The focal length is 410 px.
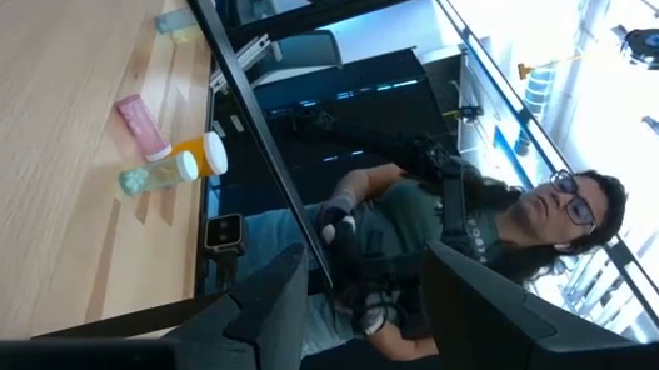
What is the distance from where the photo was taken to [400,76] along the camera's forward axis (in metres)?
3.227

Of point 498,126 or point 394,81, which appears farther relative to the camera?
point 498,126

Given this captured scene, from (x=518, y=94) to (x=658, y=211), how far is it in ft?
4.660

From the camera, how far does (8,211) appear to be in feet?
0.769

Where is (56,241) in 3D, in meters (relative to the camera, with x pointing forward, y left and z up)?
(0.265, 0.181, -0.038)

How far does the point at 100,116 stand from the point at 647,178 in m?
3.004

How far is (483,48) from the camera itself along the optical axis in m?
3.439

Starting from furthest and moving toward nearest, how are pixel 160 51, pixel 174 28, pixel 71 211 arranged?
pixel 174 28
pixel 160 51
pixel 71 211

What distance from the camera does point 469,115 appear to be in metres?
3.641

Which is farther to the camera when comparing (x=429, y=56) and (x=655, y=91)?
(x=429, y=56)

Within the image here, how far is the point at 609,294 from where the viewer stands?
8.540 feet

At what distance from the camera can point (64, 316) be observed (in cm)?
25.4

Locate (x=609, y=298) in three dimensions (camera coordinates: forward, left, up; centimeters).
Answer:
(260.5, -181.7, -73.4)

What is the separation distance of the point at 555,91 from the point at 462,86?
2.501 feet

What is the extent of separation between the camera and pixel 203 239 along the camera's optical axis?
48.3 cm

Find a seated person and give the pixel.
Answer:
(408,209)

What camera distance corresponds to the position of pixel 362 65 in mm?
3344

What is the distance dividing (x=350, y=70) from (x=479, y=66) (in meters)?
1.146
